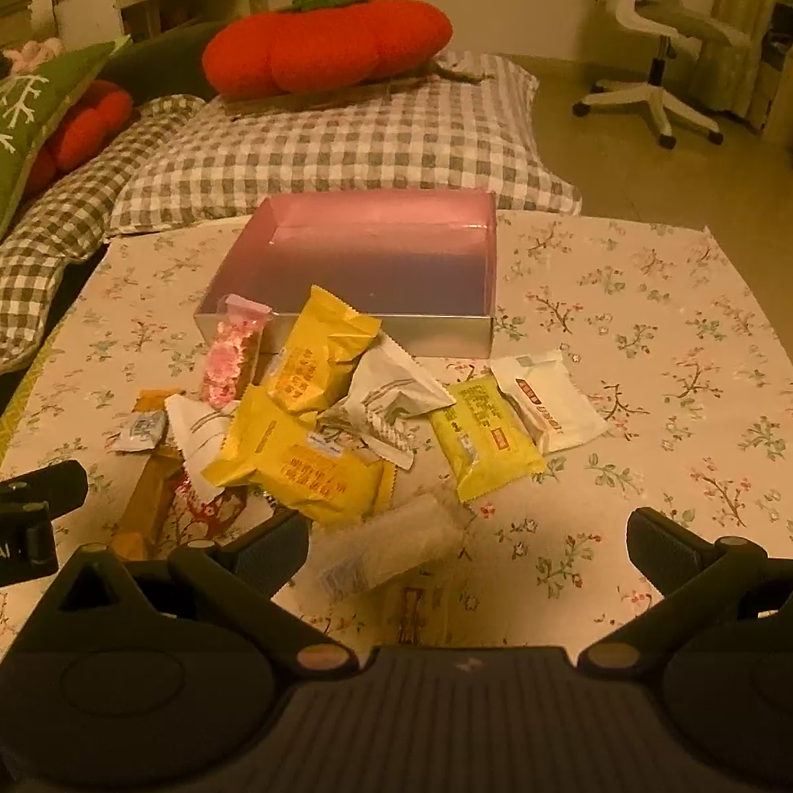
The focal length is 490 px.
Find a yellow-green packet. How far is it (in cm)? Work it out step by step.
Position in the image: (485, 439)
Opposite edges: (457, 383), (504, 486)
Apparent size = sqrt((504 - 457)^2 + (486 - 383)^2) = 113 px
True size ≈ 8.0 cm
Depth = focal length * true size / apparent size = 490 * 8.0 / 113 = 34.7 cm
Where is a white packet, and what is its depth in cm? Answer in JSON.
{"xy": [551, 399], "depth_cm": 35.4}
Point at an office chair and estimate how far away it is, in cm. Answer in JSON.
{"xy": [658, 28], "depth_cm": 114.2}
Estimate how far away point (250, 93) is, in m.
0.522
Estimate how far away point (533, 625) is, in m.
0.267
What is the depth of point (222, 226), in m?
0.507
